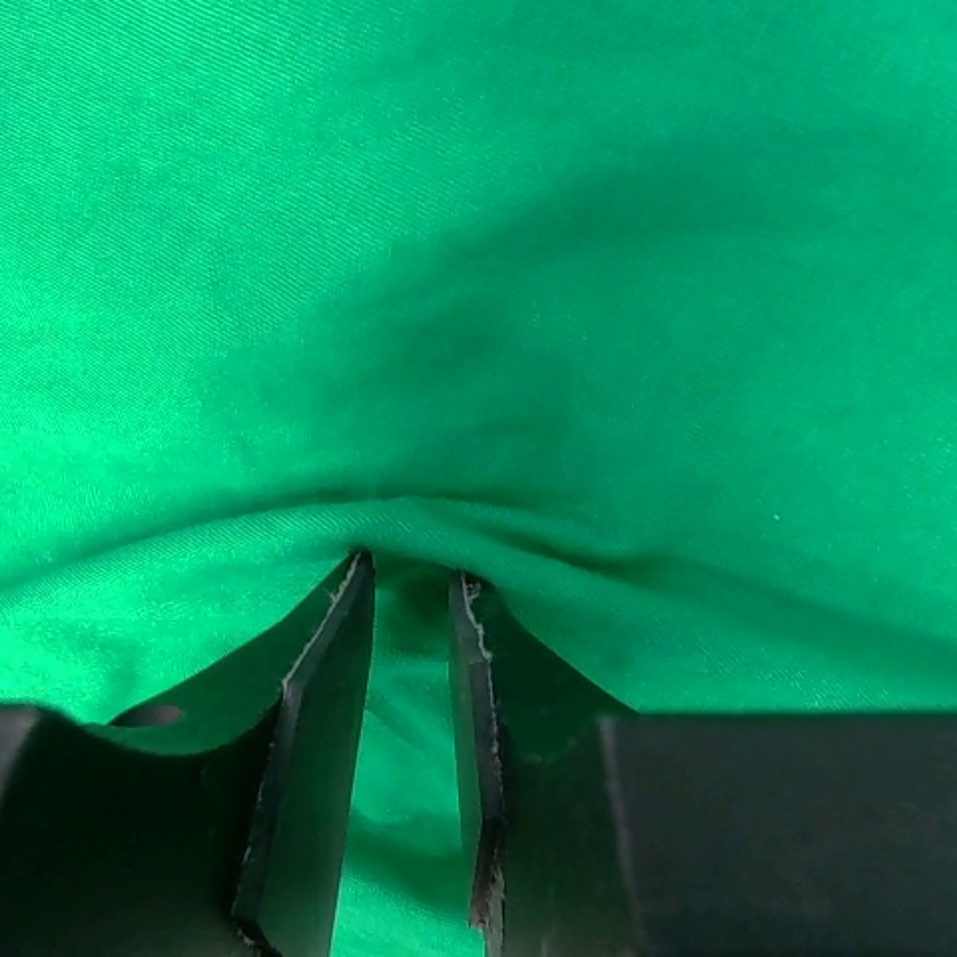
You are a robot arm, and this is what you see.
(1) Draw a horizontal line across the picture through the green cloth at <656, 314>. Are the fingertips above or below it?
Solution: In the picture, the fingertips are below the green cloth at <656, 314>.
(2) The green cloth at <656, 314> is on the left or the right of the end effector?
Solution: For the green cloth at <656, 314>, it's right.
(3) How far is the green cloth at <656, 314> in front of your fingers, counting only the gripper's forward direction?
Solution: 1.8 cm or so.
